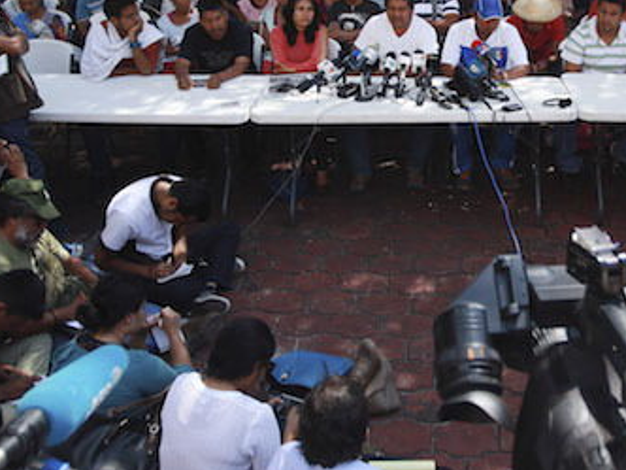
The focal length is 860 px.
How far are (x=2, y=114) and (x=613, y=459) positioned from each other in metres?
4.56

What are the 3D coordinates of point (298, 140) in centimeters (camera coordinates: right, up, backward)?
(-9, 64, -585)

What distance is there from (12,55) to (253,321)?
9.90ft

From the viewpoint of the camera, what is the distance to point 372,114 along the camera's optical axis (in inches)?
211

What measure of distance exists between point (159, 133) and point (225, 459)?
4.02m

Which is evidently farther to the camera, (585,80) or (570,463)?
(585,80)

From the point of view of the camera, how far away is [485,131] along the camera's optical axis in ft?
20.1

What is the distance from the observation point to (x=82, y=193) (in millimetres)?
6383

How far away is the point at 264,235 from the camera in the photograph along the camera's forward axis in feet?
18.2

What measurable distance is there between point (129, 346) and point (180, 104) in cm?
225

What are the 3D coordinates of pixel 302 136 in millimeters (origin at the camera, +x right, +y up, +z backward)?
(-63, 669, -5913)

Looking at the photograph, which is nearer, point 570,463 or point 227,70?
point 570,463

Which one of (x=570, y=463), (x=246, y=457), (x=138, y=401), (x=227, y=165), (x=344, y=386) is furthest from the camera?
(x=227, y=165)

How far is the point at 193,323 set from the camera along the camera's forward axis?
15.1 feet

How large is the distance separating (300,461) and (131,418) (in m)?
1.23

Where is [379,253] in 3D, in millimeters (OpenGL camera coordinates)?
(407, -113, -5201)

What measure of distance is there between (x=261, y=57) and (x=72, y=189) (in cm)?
176

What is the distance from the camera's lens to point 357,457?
2327 millimetres

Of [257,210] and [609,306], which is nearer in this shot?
[609,306]

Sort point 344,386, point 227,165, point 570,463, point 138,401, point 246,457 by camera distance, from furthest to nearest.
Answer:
point 227,165, point 138,401, point 246,457, point 344,386, point 570,463

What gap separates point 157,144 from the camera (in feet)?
22.1

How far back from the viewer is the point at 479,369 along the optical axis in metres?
1.88

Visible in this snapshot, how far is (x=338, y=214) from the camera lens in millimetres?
5825
